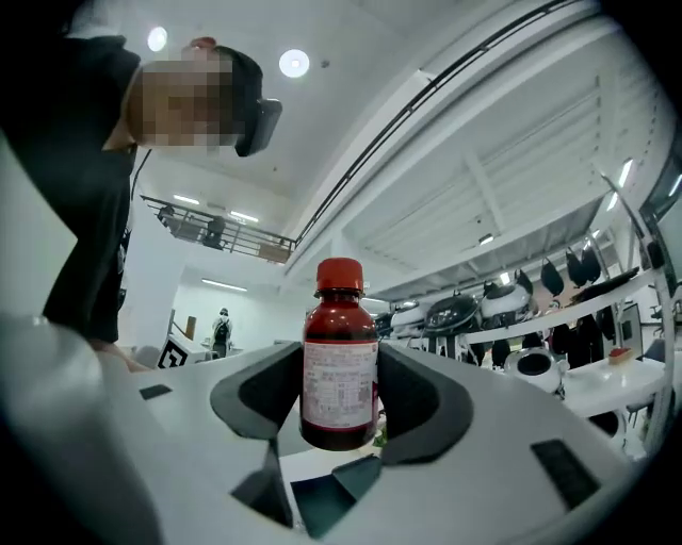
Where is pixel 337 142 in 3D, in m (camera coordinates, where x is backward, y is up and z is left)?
(-2.951, 2.881, 0.092)

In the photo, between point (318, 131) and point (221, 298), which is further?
point (221, 298)

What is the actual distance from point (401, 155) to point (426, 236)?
1372 millimetres

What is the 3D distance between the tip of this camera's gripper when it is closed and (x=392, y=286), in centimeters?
108.0

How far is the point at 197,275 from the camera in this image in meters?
3.49

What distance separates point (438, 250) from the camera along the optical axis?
8.175 feet

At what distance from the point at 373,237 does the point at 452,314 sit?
171.9 cm

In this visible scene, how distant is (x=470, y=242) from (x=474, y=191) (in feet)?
3.69

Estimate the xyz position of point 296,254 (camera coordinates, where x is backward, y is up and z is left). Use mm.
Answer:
(-2868, 341, 815)

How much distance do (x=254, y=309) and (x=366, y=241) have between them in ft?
11.64

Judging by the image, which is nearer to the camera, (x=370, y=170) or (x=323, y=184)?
(x=370, y=170)

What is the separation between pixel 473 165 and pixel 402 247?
1.57 meters

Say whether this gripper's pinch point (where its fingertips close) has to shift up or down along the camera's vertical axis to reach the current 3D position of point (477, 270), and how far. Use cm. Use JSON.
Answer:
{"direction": "up", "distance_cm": 7.1}

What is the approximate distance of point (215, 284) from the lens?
3.69 metres

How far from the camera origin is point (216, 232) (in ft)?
10.62

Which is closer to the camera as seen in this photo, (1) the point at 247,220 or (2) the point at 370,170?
(2) the point at 370,170

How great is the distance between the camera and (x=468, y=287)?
3.694 feet

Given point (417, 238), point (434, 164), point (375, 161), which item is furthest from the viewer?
point (417, 238)

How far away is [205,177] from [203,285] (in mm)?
3500

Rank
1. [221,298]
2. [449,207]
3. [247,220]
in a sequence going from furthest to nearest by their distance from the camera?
[247,220], [221,298], [449,207]

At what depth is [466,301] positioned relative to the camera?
2.476ft

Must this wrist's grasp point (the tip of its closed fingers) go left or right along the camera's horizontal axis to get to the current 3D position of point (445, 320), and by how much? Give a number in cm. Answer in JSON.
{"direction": "right", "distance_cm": 53.8}

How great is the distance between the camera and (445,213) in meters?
1.72

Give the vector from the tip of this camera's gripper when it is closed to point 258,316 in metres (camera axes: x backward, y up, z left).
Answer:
(-3.930, -1.123, 2.255)

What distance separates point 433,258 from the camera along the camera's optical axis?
2.72 m

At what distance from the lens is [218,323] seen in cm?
286.3

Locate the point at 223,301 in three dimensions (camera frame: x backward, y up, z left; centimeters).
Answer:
(-366.5, -74.4, 311.3)
